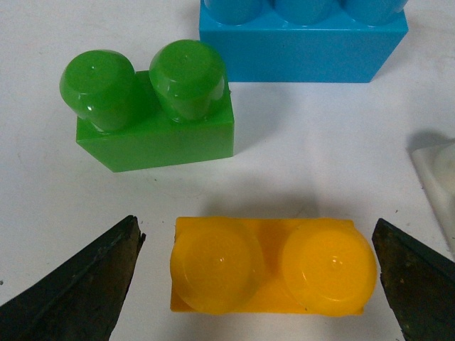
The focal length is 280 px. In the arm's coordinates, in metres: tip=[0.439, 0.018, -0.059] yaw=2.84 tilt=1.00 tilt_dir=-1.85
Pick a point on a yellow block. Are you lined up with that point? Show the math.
Yellow block: pixel (270, 267)
Going straight down, the gripper lands at: (255, 226)
Offset right in the picture ≈ 0.005 m
Offset up in the picture ≈ -0.015 m
Picture right, in the arm's axes = (cos(yaw), sin(yaw)) = (cos(2.84), sin(2.84)) = (-0.955, 0.297)
Picture up, in the arm's axes = (-sin(yaw), cos(yaw)) = (-0.297, -0.955)
Move = offset right × picture right + offset up × picture up = 0.005 × (-0.955, 0.297) + (-0.015) × (-0.297, -0.955) = (0.000, 0.016) m
Goal = tip + move = (0.439, 0.018) + (0.000, 0.016) = (0.439, 0.034) m
Length of the move = √(0.000² + 0.016²) = 0.016 m
Lined up (within 0.02 m)? 0.016 < 0.02, so yes
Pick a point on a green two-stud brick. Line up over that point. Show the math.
Green two-stud brick: pixel (153, 106)
Going straight down, the gripper lands at: (255, 226)
Offset right in the picture ≈ -0.039 m
Offset up in the picture ≈ 0.043 m
Picture right, in the arm's axes = (cos(yaw), sin(yaw)) = (cos(2.84), sin(2.84)) = (-0.955, 0.297)
Picture up, in the arm's axes = (-sin(yaw), cos(yaw)) = (-0.297, -0.955)
Move = offset right × picture right + offset up × picture up = -0.039 × (-0.955, 0.297) + 0.043 × (-0.297, -0.955) = (0.024, -0.053) m
Goal = tip + move = (0.439, 0.018) + (0.024, -0.053) = (0.463, -0.035) m
Length of the move = √(0.024² + (-0.053)²) = 0.058 m
Already lined up (within 0.02 m)? 0.058 ≥ 0.02, so no
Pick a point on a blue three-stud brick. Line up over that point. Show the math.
Blue three-stud brick: pixel (305, 35)
Going straight down, the gripper lands at: (255, 226)
Offset right in the picture ≈ 0.026 m
Offset up in the picture ≈ 0.088 m
Picture right, in the arm's axes = (cos(yaw), sin(yaw)) = (cos(2.84), sin(2.84)) = (-0.955, 0.297)
Picture up, in the arm's axes = (-sin(yaw), cos(yaw)) = (-0.297, -0.955)
Move = offset right × picture right + offset up × picture up = 0.026 × (-0.955, 0.297) + 0.088 × (-0.297, -0.955) = (-0.051, -0.076) m
Goal = tip + move = (0.439, 0.018) + (-0.051, -0.076) = (0.388, -0.058) m
Length of the move = √((-0.051)² + (-0.076)²) = 0.092 m
Already lined up (within 0.02 m)? 0.092 ≥ 0.02, so no
